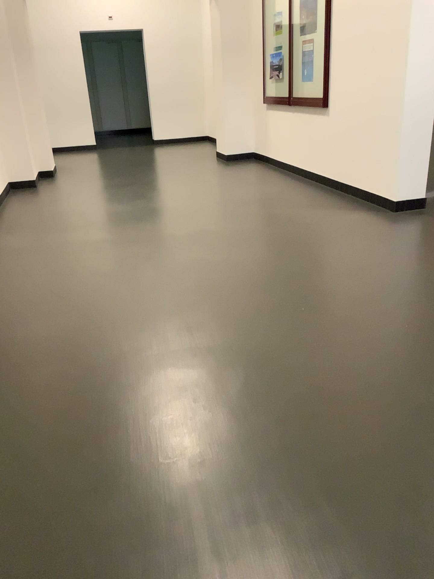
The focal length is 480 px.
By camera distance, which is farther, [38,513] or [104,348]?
[104,348]

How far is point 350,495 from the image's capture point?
4.51ft

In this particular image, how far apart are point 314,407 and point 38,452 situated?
97 cm

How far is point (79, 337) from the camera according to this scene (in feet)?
7.79

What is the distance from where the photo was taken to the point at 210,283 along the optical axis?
9.61ft

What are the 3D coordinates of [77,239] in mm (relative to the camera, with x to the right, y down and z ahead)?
(-1132, -353, 3912)

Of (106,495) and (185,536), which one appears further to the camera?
(106,495)

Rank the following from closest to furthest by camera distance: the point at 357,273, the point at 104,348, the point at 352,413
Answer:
the point at 352,413, the point at 104,348, the point at 357,273

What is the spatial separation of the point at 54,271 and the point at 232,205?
1956 millimetres

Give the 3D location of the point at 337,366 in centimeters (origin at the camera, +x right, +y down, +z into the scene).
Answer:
(50, 35, 200)

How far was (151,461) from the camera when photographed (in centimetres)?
155

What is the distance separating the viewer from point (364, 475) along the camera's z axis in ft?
4.73

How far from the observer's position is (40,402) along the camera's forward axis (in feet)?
6.17

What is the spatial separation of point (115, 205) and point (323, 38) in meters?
2.70

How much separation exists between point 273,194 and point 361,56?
1474mm

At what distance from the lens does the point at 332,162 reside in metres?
4.96

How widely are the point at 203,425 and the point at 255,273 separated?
147 centimetres

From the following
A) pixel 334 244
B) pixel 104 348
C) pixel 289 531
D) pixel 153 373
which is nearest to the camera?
pixel 289 531

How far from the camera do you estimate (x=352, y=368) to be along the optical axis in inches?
77.9

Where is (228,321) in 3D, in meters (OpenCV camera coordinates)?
(0.06, 0.19, 2.44)

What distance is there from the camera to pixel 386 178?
13.6 feet

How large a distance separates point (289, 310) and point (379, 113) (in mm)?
2460

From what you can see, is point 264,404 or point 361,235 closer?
point 264,404
